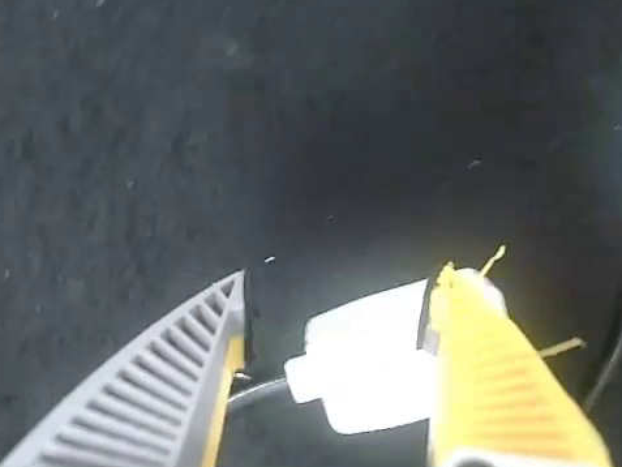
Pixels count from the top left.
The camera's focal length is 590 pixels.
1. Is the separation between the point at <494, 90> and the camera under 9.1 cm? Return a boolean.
false
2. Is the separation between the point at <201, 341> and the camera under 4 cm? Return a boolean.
false
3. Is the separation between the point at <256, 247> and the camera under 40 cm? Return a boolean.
true
